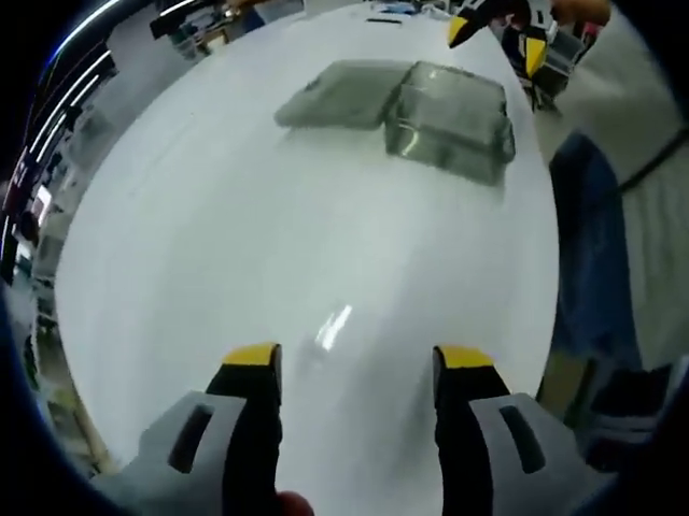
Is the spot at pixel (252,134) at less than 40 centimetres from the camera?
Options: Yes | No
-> Yes
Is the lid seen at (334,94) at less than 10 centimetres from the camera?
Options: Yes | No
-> No
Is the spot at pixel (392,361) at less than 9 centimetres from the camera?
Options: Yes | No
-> No
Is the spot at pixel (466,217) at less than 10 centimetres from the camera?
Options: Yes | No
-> No
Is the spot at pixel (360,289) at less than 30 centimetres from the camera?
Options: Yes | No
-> Yes
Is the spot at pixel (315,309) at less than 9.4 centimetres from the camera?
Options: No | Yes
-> No
